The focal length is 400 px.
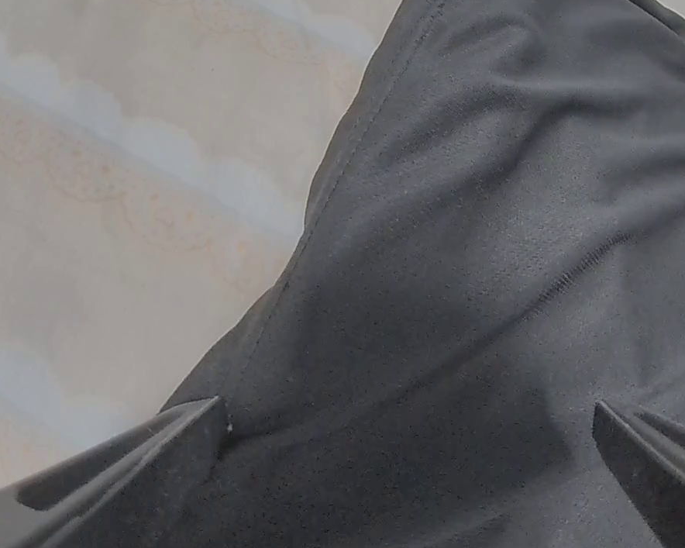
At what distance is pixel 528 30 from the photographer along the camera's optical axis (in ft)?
0.493

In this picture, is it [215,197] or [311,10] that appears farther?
[311,10]

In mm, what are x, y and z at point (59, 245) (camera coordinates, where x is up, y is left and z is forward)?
(6, 81, 104)

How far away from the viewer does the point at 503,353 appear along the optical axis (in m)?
0.117

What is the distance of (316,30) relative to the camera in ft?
0.449

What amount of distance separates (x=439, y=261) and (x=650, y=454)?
0.246 ft

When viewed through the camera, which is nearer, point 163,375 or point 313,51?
point 163,375

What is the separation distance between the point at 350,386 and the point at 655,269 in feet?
0.458

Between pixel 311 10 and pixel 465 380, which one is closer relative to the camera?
pixel 465 380

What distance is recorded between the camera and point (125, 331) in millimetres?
105

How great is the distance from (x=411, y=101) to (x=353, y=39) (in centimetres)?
3.8

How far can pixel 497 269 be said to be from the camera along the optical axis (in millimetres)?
121

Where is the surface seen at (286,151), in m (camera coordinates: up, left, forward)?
(0.038, 0.018, 0.124)

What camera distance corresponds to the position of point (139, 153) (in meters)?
0.115

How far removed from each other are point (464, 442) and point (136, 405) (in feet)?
0.291

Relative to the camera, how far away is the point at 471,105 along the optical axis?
13.1cm

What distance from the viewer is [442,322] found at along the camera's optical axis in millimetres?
113

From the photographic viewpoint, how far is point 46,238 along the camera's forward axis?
0.341 feet

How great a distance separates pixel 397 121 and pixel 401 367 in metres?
0.079

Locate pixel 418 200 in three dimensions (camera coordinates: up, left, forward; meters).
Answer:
(0.023, -0.023, 0.121)

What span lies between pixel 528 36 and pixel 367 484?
185mm
